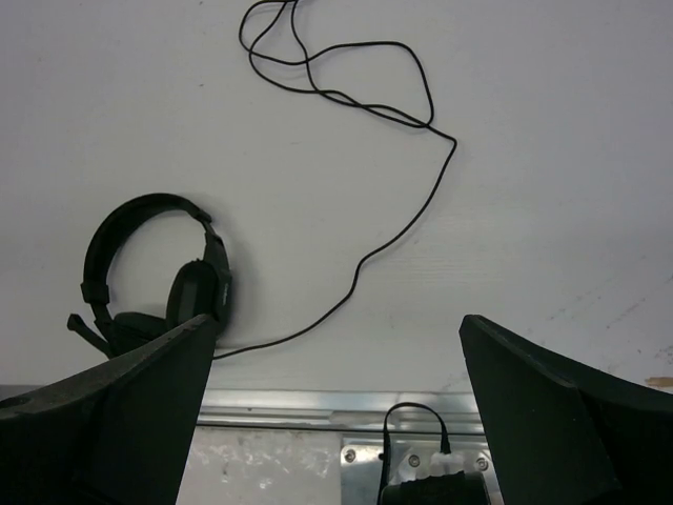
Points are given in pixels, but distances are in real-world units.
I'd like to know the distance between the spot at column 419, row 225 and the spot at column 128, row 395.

36.2cm

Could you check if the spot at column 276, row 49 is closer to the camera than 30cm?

no

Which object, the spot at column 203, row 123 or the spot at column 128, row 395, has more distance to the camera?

the spot at column 203, row 123

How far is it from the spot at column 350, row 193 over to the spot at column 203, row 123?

21.1cm

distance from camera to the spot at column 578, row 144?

39.9cm

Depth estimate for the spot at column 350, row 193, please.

44.5cm

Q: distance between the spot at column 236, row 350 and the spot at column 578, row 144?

40.6cm

